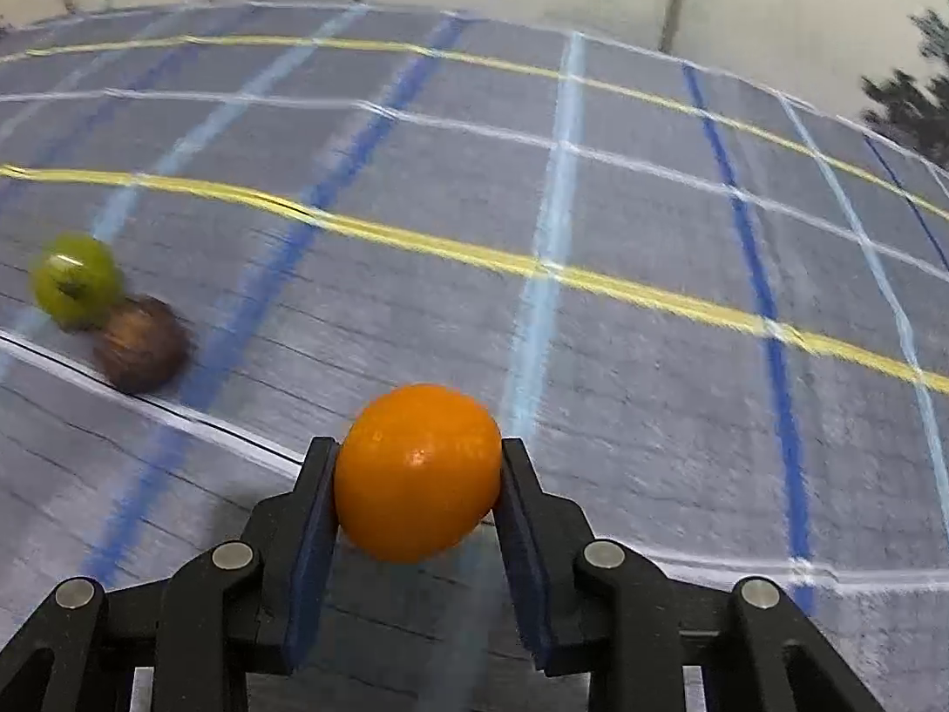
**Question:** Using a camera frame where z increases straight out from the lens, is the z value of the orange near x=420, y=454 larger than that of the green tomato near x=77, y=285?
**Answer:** no

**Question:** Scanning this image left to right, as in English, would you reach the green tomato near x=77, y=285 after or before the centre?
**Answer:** before

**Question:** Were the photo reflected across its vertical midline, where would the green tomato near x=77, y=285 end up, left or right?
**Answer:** right

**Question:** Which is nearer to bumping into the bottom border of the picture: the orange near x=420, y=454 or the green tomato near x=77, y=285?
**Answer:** the orange

